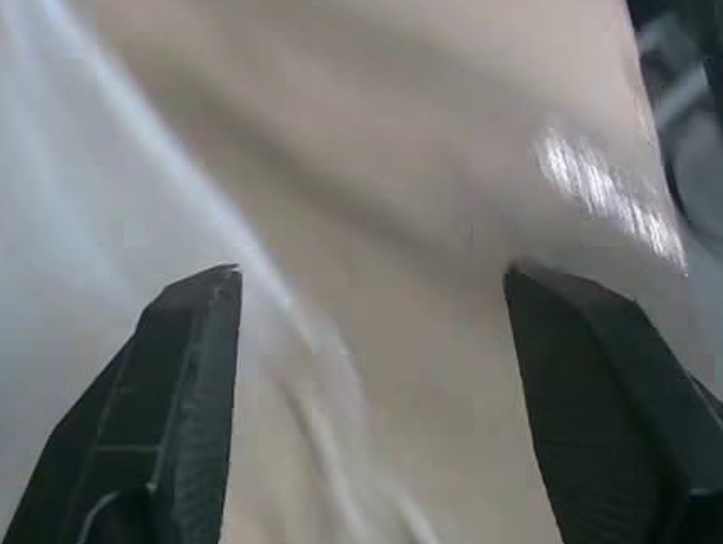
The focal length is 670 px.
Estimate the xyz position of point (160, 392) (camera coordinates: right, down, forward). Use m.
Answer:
(-0.020, 0.012, 0.066)

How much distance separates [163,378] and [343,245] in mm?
138

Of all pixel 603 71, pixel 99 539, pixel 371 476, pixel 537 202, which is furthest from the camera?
pixel 603 71

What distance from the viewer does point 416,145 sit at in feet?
0.843

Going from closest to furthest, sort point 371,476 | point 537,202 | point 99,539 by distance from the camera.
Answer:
point 99,539 < point 371,476 < point 537,202

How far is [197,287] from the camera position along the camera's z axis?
0.084 m

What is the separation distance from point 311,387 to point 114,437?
10.8cm

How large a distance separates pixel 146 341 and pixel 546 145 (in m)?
0.269

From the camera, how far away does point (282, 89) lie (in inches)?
9.30

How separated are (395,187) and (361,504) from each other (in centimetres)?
11.5

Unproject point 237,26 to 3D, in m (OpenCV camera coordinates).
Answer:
(-0.047, -0.094, 0.247)

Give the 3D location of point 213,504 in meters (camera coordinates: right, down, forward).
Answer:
(-0.017, 0.027, 0.075)

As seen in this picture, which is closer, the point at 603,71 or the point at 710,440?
the point at 710,440

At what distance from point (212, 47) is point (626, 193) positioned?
205 mm

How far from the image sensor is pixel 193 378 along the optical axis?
0.068m

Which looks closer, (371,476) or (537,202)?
(371,476)

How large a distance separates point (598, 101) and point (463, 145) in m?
0.134

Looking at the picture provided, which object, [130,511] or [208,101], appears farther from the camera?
[208,101]

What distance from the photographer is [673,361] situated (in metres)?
0.072

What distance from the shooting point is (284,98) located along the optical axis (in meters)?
0.234

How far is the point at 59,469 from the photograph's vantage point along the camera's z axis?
0.060 meters

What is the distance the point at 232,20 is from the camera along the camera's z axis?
246mm

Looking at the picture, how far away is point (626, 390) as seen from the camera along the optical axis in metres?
0.068
